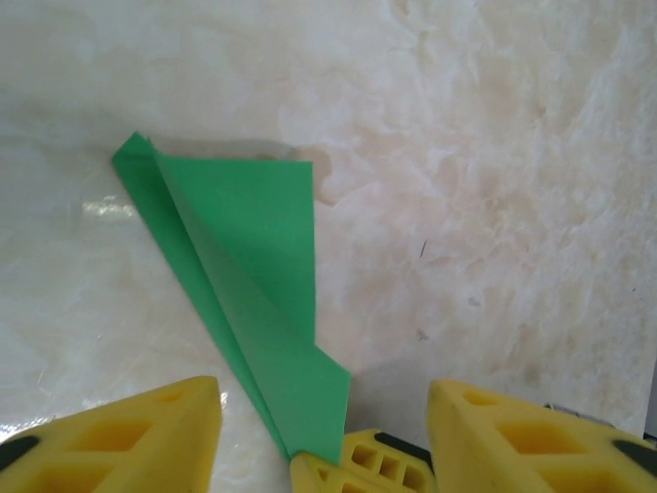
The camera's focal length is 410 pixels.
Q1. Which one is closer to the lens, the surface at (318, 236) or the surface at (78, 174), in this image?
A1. surface at (78, 174)

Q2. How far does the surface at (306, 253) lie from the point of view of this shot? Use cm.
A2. 19.1

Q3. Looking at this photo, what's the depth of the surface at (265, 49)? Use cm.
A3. 16.7

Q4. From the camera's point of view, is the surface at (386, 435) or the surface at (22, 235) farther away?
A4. surface at (386, 435)

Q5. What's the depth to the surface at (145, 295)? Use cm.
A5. 15.2

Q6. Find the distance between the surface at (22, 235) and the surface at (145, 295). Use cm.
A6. 4.4

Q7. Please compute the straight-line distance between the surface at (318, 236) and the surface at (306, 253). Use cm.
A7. 1.0

